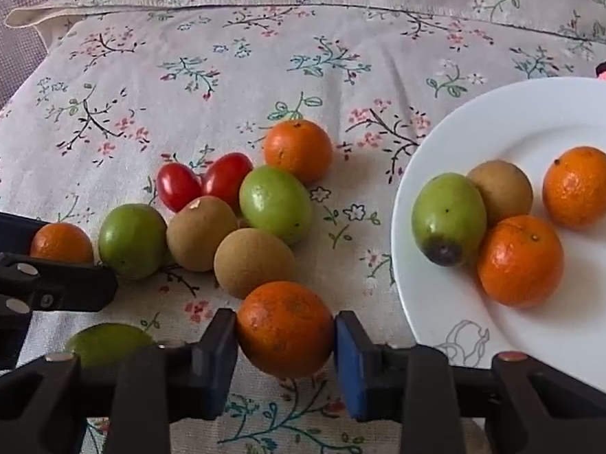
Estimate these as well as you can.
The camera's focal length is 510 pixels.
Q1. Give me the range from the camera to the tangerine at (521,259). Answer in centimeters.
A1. 16 cm

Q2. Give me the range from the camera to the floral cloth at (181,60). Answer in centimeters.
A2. 32 cm

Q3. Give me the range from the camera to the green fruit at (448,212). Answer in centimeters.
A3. 17 cm

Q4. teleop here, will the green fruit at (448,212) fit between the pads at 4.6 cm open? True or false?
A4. true

